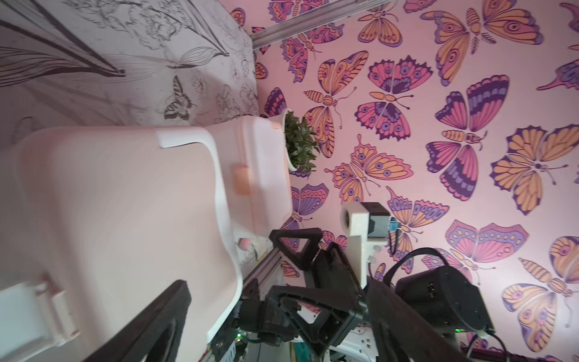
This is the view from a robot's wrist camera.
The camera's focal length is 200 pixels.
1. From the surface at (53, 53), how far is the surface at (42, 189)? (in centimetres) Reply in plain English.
The actual distance between the surface at (53, 53) and the surface at (42, 189) is close to 21.7 cm.
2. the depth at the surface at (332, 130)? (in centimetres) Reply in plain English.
The distance from the camera to the surface at (332, 130) is 69.1 cm.
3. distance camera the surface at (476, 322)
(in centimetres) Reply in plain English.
The surface at (476, 322) has a depth from the camera of 20.0 cm.
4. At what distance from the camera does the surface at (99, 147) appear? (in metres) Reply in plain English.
From where the picture was taken, the surface at (99, 147) is about 0.134 m away.
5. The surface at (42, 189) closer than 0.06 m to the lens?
nope
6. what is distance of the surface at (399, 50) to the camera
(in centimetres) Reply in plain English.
From the lens, the surface at (399, 50) is about 60.4 cm away.
